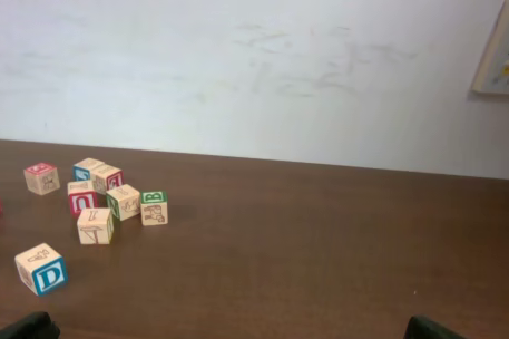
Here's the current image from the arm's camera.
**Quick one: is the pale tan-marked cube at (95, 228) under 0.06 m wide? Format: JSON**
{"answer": true}

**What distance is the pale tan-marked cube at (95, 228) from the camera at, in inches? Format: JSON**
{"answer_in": 15.0}

